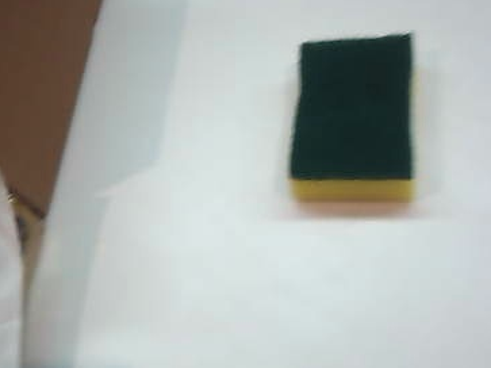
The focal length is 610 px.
Quick one: is the sponge under 3 centimetres wide?
No
Say the depth of the sponge. Give it in centimeters. A rough figure will do.
37 centimetres
